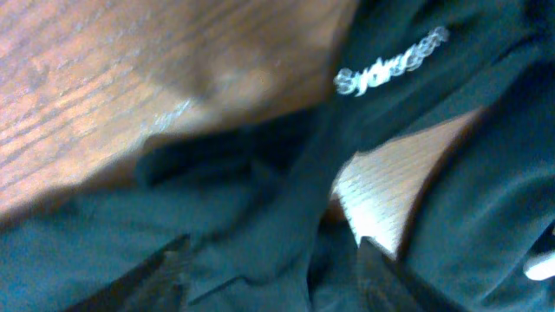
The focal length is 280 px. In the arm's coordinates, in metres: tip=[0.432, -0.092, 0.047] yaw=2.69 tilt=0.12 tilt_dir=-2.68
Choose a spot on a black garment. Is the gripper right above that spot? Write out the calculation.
Black garment: at (231, 191)
Spot straight below the gripper: (268, 195)
Offset right in the picture ≈ -0.018 m
Offset up in the picture ≈ 0.002 m
Picture right, in the arm's axes = (cos(yaw), sin(yaw)) = (cos(2.69), sin(2.69)) = (-0.900, 0.436)
Picture up, in the arm's axes = (-sin(yaw), cos(yaw)) = (-0.436, -0.900)
Move = offset right × picture right + offset up × picture up = -0.018 × (-0.900, 0.436) + 0.002 × (-0.436, -0.900) = (0.015, -0.010) m
New position = tip + move = (0.432, -0.092) + (0.015, -0.010) = (0.447, -0.102) m
Length of the move = √(0.015² + (-0.010)²) = 0.018 m
Lined up (within 0.02 m)? 0.018 < 0.02, so yes
